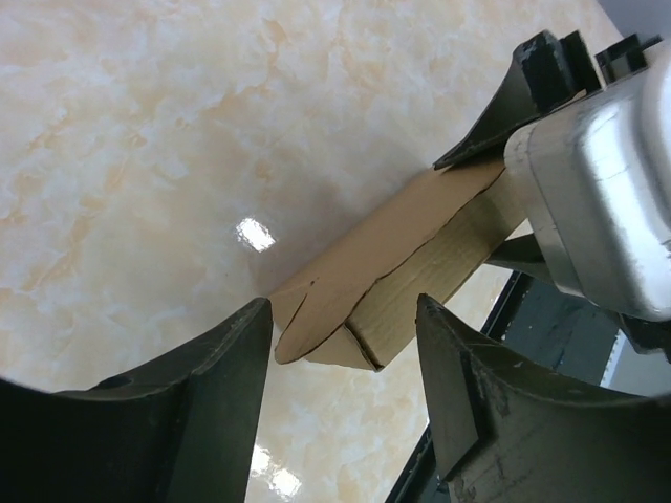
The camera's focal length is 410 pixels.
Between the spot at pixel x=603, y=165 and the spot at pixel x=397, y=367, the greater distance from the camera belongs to the spot at pixel x=397, y=367.
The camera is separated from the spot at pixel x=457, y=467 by 9.3 cm.
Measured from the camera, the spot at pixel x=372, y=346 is 18.2 cm away.
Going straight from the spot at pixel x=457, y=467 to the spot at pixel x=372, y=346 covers 9.0 cm.
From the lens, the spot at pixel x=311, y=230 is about 28.3 cm away.
